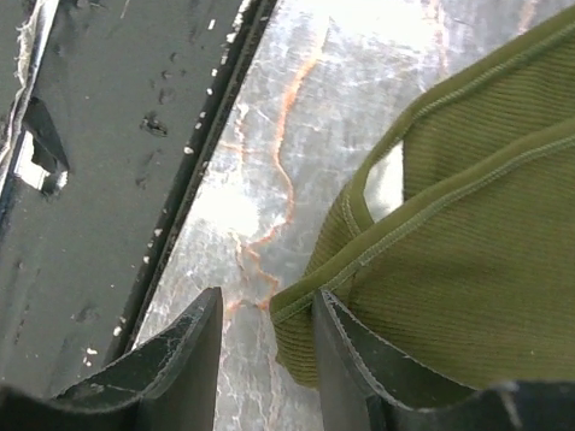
Q1. Tell me if the spot at (x=342, y=211) is nearer to the camera than 8 cm.
A1. No

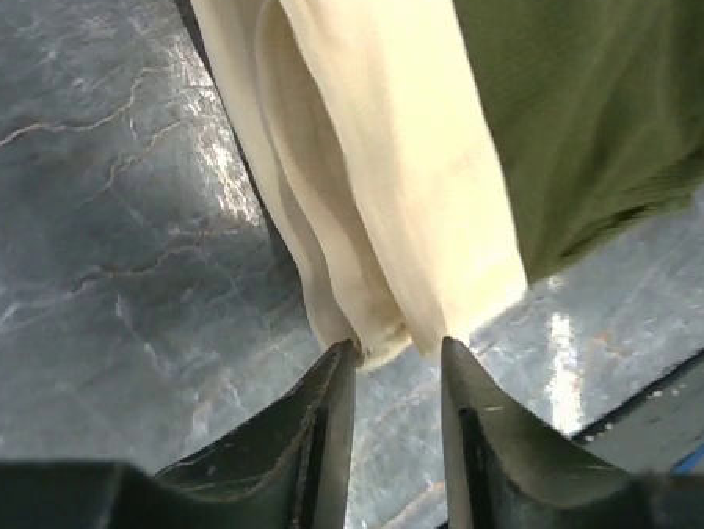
Q2. Tell me if the spot at (x=182, y=295) is nearer to the camera than 19 cm.
A2. Yes

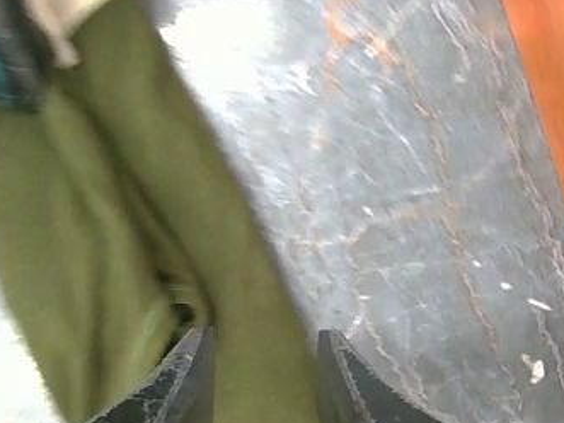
Q3. Tell me if the spot at (x=179, y=159) is nearer to the camera than 33 cm.
A3. Yes

